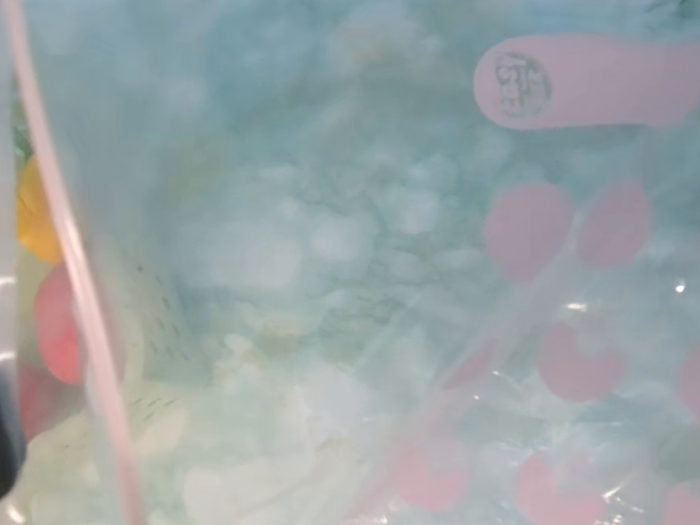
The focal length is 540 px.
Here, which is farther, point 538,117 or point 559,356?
point 538,117

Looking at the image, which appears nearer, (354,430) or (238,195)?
(354,430)

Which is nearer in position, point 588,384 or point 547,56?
point 588,384

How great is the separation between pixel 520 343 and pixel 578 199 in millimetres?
65

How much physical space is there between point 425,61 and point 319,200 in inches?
3.37

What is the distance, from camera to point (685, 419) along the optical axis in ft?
0.783

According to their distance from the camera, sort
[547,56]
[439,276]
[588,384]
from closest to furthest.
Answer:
[588,384], [439,276], [547,56]

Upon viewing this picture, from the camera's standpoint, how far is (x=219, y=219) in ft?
0.995

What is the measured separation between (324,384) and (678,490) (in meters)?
0.138

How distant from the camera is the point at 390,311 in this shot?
0.889 ft

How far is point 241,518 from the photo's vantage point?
0.836 ft

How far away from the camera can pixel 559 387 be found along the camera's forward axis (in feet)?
0.817

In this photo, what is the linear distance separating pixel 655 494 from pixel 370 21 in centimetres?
24.7

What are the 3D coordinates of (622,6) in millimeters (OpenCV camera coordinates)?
(119, -109, 293)

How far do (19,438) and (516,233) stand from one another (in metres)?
0.237

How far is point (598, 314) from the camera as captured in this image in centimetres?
25.5

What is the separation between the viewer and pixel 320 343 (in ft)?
0.894

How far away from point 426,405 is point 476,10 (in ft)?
0.619

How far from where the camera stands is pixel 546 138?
281 millimetres

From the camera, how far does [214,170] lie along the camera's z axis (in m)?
0.313

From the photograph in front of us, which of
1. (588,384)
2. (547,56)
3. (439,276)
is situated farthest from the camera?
(547,56)

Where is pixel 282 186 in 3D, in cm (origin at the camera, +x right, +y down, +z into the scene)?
(-3.8, -3.9, 30.1)

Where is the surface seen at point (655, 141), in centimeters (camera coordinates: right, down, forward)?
(12.4, -4.7, 27.1)
